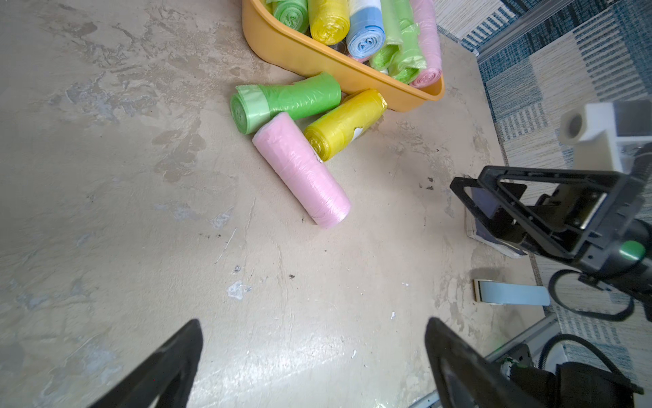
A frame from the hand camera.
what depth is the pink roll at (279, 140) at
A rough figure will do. About 248 mm
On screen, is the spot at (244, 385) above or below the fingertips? Below
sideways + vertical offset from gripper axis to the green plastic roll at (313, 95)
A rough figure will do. 2 mm to the left / 66 mm up
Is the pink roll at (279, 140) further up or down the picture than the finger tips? Up
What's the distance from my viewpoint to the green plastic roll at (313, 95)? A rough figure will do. About 289 mm
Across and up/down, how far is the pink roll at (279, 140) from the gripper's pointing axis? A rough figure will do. 38 mm to the left / 28 mm up
